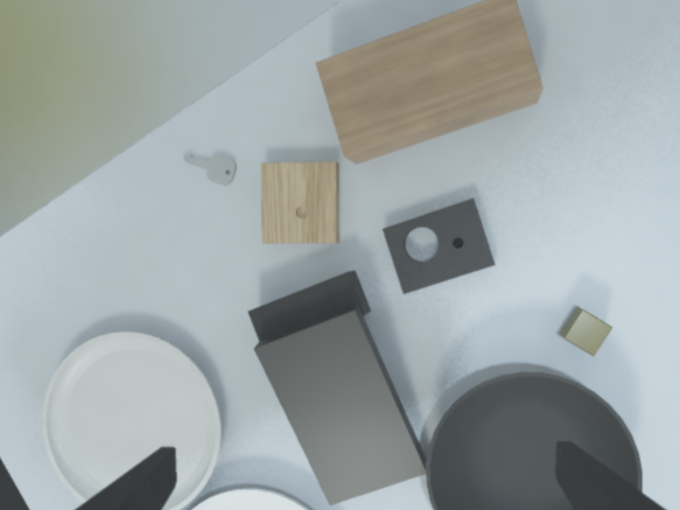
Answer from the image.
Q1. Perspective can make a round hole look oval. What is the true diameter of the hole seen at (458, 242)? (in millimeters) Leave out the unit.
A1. 8

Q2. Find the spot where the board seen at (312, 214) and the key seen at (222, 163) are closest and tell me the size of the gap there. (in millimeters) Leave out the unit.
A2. 24

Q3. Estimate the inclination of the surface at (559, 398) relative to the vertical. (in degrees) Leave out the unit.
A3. 45

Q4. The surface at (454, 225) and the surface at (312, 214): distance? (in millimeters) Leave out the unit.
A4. 109

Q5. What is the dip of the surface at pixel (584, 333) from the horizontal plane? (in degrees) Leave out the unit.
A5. 0

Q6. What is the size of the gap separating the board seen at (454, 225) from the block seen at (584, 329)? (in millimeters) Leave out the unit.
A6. 67

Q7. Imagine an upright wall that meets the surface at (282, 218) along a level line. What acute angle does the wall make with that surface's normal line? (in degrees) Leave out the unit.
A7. 0

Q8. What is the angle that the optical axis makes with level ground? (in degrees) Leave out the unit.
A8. 77

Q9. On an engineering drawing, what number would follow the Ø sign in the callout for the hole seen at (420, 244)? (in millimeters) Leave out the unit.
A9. 26

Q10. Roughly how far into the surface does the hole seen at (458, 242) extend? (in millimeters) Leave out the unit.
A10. 8

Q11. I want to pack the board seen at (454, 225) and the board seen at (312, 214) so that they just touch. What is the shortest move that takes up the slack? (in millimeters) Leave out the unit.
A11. 36

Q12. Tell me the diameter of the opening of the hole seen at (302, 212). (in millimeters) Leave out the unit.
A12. 10

